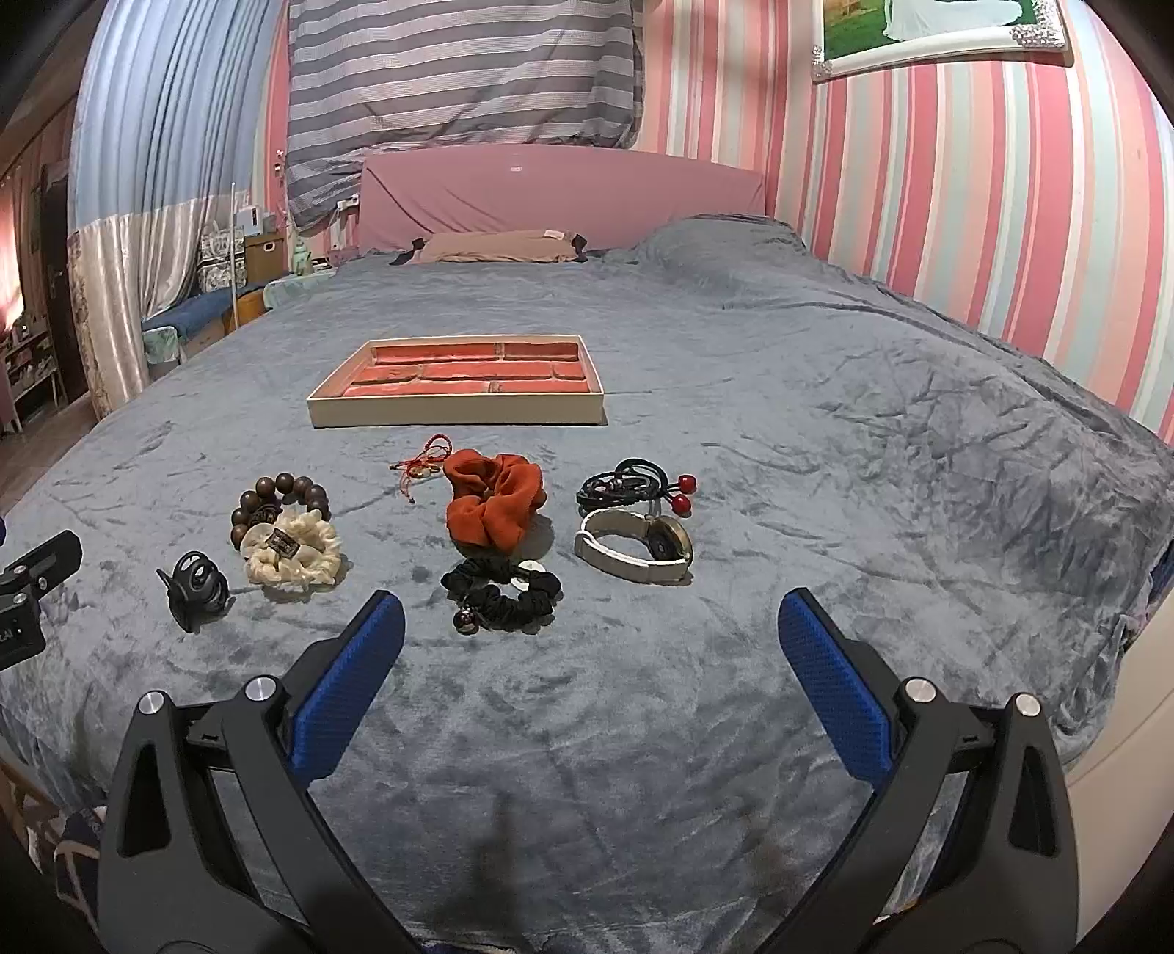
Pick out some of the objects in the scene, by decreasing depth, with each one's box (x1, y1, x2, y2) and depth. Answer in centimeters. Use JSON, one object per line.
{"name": "beige pillow", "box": [412, 230, 586, 263], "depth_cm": 176.1}
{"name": "shallow compartment box", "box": [307, 335, 605, 427], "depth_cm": 58.9}
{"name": "black hair tie", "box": [576, 458, 697, 517], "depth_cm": 39.2}
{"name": "red string bracelet", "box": [390, 434, 453, 503], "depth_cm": 39.1}
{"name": "brown wooden bead bracelet", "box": [230, 472, 330, 550], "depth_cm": 32.0}
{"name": "white wristwatch", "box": [575, 508, 693, 583], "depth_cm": 31.3}
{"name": "orange scrunchie", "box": [444, 449, 547, 554], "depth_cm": 29.4}
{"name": "cream scrunchie", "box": [240, 510, 341, 586], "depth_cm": 26.6}
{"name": "black scrunchie", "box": [440, 556, 561, 629], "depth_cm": 25.3}

